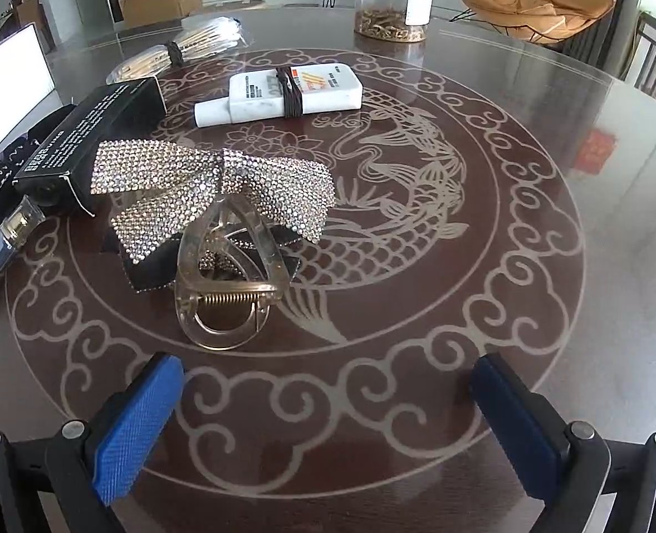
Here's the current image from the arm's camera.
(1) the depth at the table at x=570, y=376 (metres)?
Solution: 0.111 metres
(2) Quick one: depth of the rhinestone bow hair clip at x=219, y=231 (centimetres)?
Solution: 11.0 centimetres
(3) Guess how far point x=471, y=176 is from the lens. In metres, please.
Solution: 0.175 metres
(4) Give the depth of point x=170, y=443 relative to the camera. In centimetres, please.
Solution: 10.0 centimetres
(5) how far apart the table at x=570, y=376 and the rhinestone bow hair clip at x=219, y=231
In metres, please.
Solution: 0.148 metres
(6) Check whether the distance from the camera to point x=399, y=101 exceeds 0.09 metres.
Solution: yes
